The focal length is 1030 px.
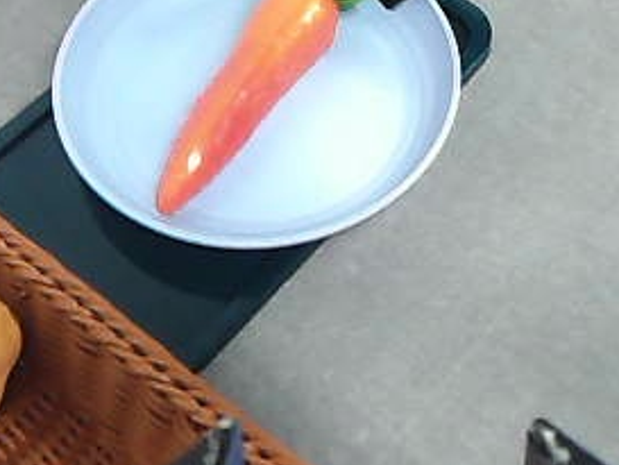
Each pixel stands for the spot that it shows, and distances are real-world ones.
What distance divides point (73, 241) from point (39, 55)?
0.406 feet

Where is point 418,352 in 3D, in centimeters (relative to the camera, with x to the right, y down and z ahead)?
(5.0, 5.6, 47.3)

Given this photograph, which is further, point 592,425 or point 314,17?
point 314,17

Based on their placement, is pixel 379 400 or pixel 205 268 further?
pixel 205 268

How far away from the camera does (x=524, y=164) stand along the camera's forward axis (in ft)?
1.716

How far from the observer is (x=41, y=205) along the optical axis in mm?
516

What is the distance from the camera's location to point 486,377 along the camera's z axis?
0.466m

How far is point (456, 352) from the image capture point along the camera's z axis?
1.550ft

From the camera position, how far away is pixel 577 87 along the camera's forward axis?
1.792 ft

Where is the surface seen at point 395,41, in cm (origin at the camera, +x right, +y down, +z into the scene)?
(4.6, -10.1, 54.6)

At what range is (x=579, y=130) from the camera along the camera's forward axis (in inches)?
20.94

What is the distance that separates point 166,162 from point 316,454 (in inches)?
6.24

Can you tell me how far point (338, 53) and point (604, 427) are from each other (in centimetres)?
23.8

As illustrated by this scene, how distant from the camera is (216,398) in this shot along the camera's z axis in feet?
1.319

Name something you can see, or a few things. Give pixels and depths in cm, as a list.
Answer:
- carrot [239,96]: 50.5 cm
- tray [78,214]: 51.3 cm
- plate [350,137]: 52.4 cm

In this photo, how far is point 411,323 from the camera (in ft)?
1.578

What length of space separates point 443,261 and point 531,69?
13.1cm

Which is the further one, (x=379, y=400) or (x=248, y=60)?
(x=248, y=60)
